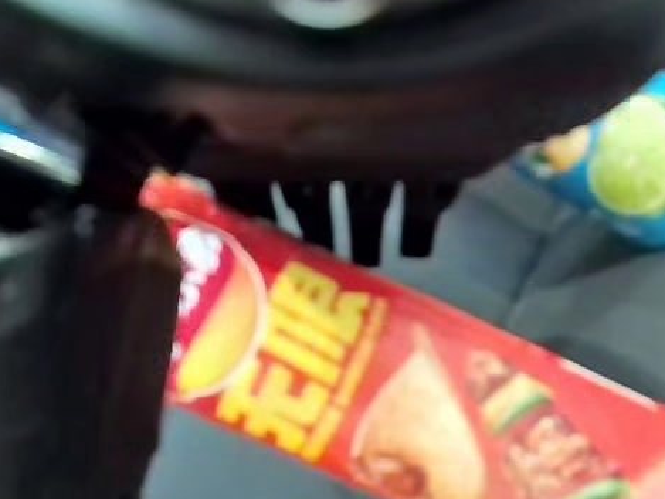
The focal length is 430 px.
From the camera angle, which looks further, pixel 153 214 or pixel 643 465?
pixel 643 465

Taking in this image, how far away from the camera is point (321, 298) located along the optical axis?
11.2cm

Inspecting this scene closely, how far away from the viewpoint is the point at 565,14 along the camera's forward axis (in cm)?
4.7

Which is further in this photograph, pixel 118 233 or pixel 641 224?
pixel 641 224

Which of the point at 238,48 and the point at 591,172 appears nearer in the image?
the point at 238,48

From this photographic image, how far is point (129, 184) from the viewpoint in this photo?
0.069 metres

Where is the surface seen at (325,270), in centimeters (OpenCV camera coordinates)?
(-0.2, 0.6, 11.2)

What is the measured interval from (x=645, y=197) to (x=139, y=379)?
0.204m

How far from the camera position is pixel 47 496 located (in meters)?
0.065

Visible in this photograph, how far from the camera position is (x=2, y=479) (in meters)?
0.061

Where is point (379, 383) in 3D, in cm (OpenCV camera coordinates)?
(1.3, 3.7, 11.5)

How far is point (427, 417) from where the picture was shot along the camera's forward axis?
11.4 cm

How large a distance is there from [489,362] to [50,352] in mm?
100

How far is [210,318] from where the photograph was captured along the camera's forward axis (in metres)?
0.114

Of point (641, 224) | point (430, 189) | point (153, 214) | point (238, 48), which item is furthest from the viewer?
point (641, 224)

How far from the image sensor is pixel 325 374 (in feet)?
0.379

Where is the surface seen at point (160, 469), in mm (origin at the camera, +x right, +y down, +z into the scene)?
(-101, 130, 251)

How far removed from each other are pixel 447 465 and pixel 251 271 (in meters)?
0.075

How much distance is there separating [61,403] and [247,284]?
0.054 meters

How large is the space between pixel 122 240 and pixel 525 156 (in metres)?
0.187

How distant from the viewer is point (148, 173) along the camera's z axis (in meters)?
0.070

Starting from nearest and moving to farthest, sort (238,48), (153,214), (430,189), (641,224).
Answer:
(238,48), (153,214), (430,189), (641,224)

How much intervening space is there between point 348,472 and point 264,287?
57 mm
